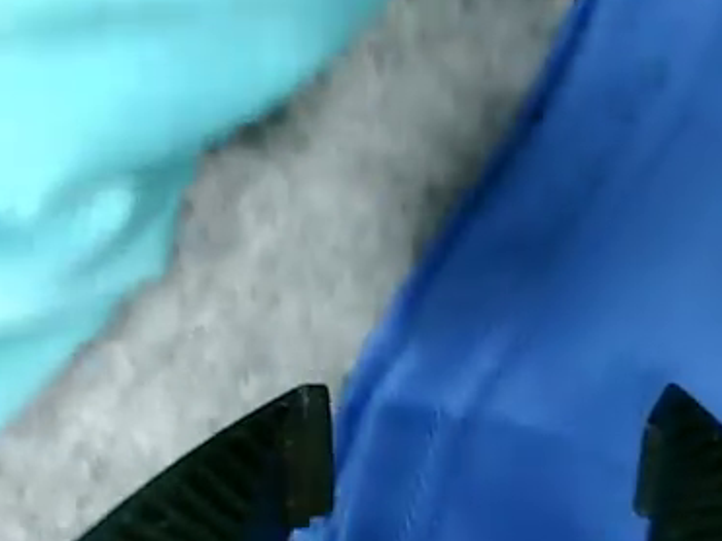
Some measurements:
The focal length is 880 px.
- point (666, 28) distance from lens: 4.4 inches
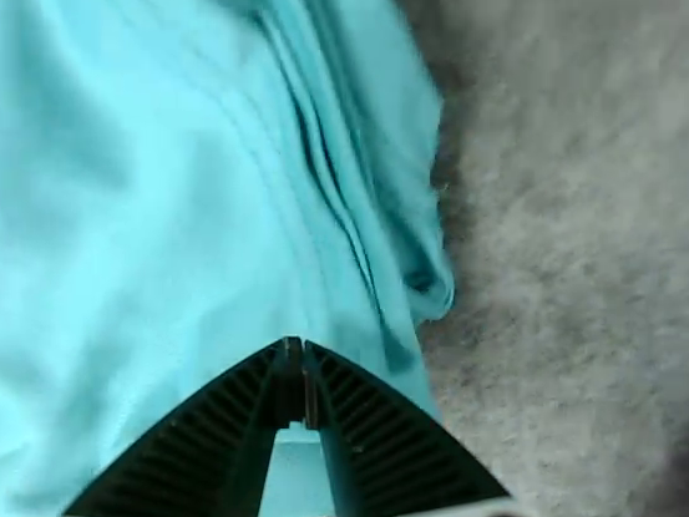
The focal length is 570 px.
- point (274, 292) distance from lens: 6.4 inches
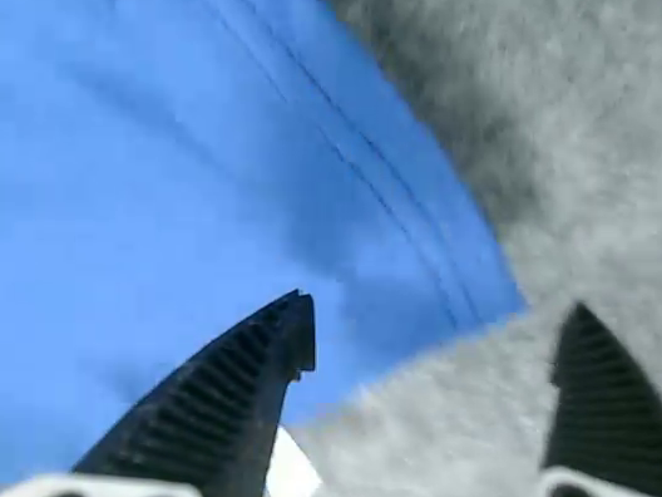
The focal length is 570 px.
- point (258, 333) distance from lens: 4.7 inches
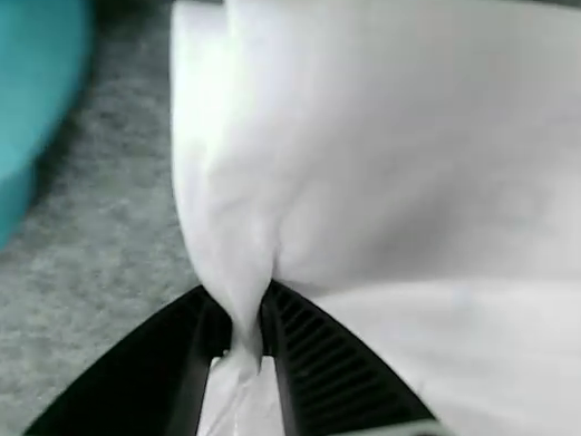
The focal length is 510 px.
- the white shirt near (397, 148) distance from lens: 4.1 inches
